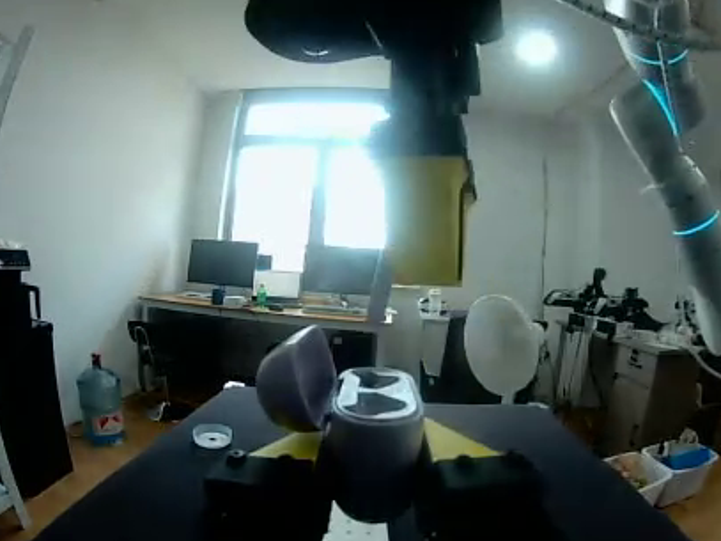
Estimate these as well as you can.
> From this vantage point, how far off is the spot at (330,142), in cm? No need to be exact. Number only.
286
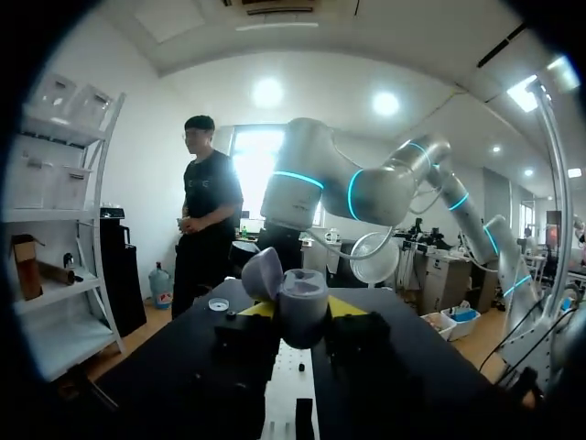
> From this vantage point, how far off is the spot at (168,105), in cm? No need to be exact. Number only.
151
